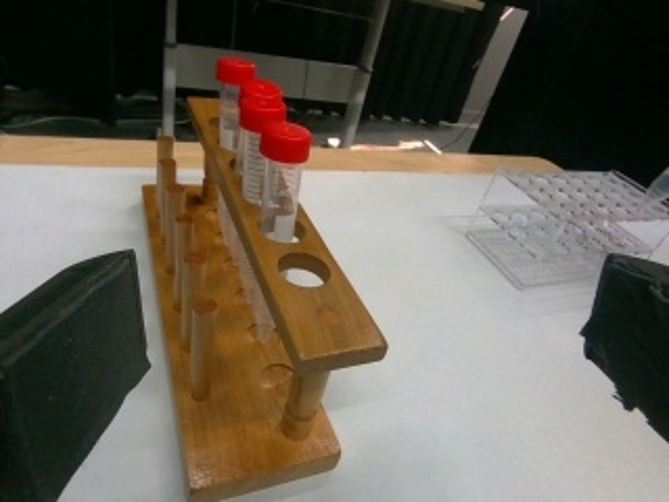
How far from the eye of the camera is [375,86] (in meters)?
2.391

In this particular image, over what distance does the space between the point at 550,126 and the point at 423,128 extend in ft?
3.807

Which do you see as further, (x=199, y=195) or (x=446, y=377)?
(x=199, y=195)

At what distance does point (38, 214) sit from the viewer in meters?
0.308

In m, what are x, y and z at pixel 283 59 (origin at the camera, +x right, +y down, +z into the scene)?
(-0.192, -0.717, 1.697)

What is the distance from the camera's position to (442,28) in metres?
2.330

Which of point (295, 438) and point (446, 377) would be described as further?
point (446, 377)

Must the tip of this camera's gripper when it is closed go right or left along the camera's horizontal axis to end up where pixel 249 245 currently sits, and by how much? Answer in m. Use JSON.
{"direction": "left", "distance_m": 0.044}

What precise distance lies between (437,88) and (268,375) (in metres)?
2.590

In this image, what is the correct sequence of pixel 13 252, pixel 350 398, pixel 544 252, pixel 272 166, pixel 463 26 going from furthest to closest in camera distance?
pixel 463 26 > pixel 544 252 > pixel 13 252 > pixel 350 398 > pixel 272 166

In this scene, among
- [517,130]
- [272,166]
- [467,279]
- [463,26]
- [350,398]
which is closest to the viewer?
[272,166]

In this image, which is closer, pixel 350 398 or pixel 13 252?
pixel 350 398

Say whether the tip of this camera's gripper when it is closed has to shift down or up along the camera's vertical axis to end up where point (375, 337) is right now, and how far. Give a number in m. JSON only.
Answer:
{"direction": "down", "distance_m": 0.024}

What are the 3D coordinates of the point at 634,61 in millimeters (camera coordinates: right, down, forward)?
(804, -507, 1232)

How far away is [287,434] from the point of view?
0.668 feet

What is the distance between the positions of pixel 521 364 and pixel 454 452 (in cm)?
9.5

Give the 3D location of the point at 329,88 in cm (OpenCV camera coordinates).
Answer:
(-2.2, -66.0, 185.2)

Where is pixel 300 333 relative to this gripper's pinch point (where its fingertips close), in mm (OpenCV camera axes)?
(-19, 22, 48)

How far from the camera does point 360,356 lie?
0.539 ft

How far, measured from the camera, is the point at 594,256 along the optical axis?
0.445m

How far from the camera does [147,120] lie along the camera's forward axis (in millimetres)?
1894

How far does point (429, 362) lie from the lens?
0.285 m

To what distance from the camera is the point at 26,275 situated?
0.860ft

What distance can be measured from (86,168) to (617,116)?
4.520 feet

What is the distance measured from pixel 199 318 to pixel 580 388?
254 millimetres

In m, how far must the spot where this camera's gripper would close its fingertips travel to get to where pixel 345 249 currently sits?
0.250

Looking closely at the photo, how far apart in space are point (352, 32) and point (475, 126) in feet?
3.645
